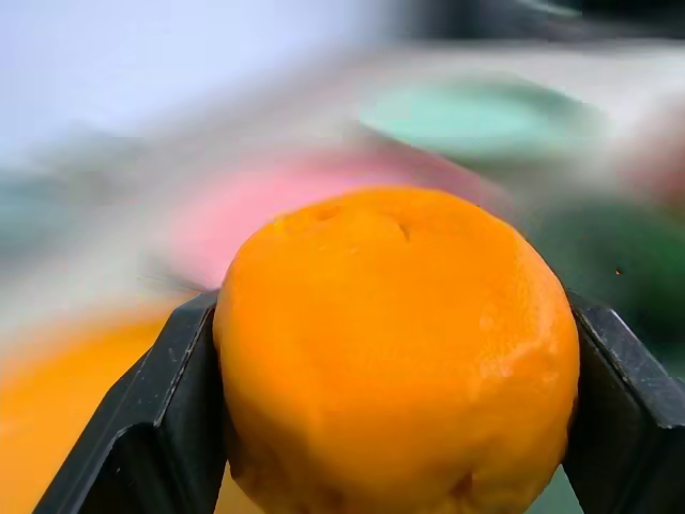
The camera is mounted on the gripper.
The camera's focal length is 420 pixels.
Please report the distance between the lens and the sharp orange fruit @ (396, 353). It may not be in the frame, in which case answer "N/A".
2.3 in.
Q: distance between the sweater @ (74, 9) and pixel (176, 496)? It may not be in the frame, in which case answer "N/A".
N/A
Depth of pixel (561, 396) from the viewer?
2.5 in.
